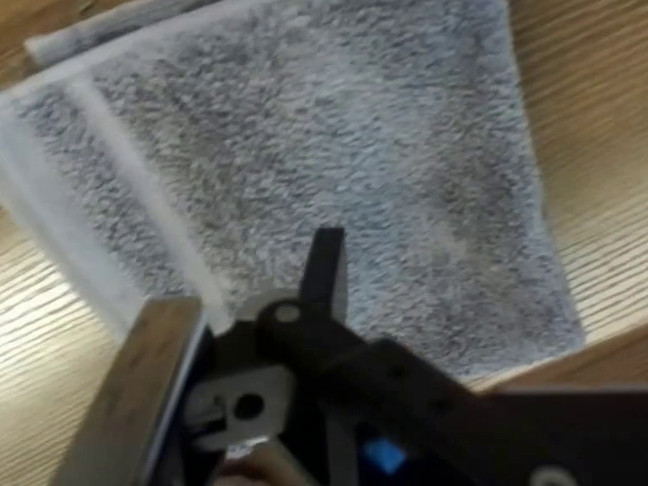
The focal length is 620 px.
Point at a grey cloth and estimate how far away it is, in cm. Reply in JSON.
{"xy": [301, 108], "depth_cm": 18.8}
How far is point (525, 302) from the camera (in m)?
0.227
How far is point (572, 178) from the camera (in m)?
0.225
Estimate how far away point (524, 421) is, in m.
0.081
